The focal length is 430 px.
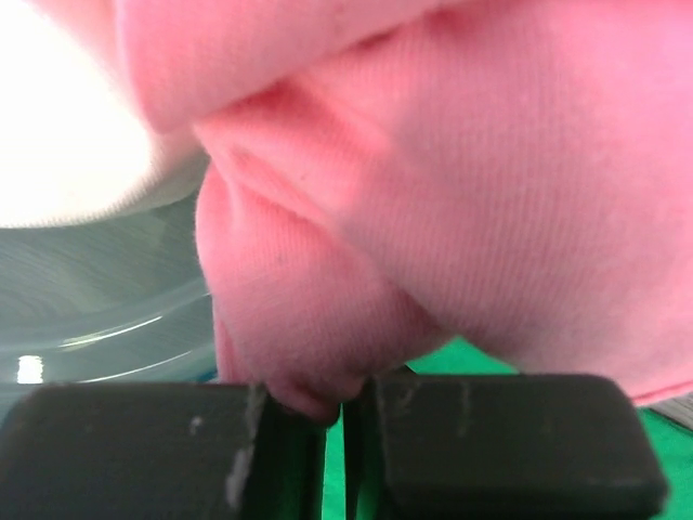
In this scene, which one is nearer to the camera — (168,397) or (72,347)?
(168,397)

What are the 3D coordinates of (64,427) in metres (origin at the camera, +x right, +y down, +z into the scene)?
(-0.021, 0.012, 0.031)

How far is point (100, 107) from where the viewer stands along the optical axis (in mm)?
52

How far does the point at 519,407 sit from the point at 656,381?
1.25 inches

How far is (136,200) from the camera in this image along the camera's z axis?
0.065 m

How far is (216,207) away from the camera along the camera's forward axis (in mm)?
54

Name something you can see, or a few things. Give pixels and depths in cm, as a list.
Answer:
- pink shirt (487, 195): 4.1 cm

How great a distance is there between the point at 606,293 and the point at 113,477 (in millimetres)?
48

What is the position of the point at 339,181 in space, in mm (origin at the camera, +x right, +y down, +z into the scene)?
(-1, -8, 44)

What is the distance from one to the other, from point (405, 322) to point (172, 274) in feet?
0.377

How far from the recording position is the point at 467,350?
0.162m

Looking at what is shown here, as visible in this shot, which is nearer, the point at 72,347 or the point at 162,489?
the point at 162,489

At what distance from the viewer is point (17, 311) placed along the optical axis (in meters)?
0.146

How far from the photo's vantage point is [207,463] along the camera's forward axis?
30 millimetres

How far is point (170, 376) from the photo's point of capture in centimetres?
16.0

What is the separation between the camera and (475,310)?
1.84 inches

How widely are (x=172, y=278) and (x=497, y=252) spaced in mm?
126

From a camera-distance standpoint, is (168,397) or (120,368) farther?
(120,368)
